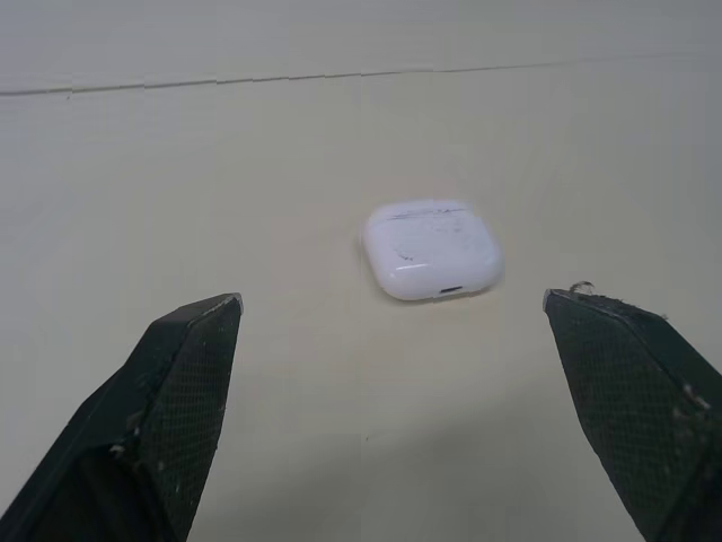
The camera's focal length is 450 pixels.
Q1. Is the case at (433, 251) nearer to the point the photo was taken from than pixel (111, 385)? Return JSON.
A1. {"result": false}

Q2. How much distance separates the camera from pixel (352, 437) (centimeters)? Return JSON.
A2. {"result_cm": 11.8}

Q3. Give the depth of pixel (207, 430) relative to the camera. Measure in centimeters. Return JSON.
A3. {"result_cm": 7.7}

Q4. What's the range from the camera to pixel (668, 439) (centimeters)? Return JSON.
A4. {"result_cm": 6.2}

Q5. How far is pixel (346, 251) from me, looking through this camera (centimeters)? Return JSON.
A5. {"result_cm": 18.1}

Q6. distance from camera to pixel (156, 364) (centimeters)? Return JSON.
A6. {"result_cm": 6.6}

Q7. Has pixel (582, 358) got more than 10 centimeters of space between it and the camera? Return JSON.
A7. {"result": false}

